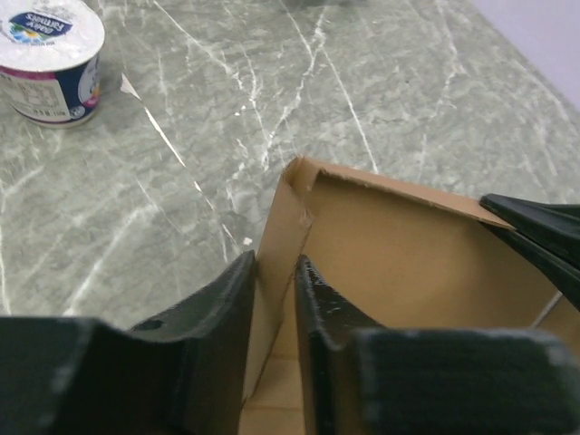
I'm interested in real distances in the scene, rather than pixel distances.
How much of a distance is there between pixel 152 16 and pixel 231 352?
1.130 ft

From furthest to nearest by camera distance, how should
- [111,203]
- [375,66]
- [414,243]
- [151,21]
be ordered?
[375,66]
[151,21]
[111,203]
[414,243]

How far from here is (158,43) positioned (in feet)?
1.047

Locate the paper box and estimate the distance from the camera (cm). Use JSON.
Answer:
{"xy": [390, 245], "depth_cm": 19.3}

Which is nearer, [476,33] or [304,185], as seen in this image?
[304,185]

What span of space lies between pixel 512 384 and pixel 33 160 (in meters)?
0.284

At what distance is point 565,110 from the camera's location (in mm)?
532

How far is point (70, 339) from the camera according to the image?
34 mm

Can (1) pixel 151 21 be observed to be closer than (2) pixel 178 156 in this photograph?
No

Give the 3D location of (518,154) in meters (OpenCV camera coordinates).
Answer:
(0.284, -0.081, 0.433)

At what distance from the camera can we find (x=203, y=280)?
23.7cm

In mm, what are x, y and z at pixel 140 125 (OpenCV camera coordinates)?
(-115, -73, 275)

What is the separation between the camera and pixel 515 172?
41.4 centimetres

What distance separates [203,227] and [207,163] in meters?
0.056

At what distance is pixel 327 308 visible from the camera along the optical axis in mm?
88

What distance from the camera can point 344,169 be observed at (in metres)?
0.150

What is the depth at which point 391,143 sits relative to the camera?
0.363m

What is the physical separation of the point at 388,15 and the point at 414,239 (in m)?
0.413
